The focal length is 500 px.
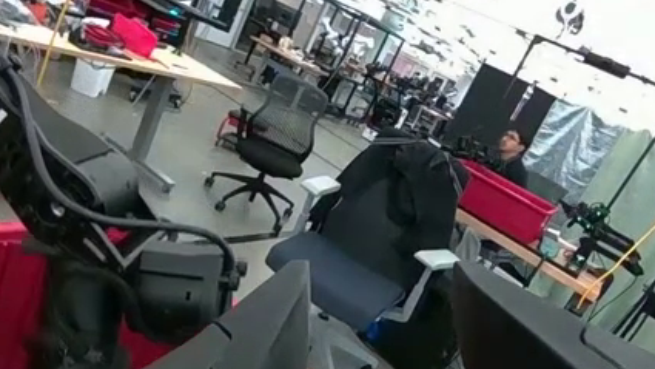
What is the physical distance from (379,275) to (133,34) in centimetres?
181.4

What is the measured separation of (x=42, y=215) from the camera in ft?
1.03

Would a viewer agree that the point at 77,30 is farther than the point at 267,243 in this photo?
No

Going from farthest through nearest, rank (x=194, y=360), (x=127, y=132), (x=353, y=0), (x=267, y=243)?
1. (x=353, y=0)
2. (x=127, y=132)
3. (x=267, y=243)
4. (x=194, y=360)

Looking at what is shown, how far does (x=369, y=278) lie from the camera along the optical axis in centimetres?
198.7

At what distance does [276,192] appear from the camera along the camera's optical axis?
11.319ft

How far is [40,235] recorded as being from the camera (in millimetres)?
320

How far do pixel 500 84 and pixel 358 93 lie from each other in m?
2.08

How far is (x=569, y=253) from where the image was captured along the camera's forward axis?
2453 millimetres

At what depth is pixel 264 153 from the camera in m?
3.30

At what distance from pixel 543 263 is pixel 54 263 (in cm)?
219.4

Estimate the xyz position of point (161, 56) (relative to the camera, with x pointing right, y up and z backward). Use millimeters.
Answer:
(-966, 741, -2903)

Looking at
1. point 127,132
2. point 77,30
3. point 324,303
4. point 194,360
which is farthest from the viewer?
point 127,132

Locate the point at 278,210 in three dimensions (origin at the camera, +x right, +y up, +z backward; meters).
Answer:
(-0.346, -0.184, -3.492)

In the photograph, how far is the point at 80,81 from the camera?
3.78m

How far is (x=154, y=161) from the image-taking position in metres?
3.42

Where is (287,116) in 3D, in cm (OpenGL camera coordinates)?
(-28.2, 47.4, -350.8)

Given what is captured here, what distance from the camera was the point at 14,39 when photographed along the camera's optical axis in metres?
1.96

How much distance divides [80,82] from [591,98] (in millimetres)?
3738

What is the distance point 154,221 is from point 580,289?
2150mm

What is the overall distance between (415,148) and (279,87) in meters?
1.75

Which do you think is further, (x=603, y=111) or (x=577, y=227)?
(x=603, y=111)

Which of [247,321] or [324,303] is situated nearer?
[247,321]
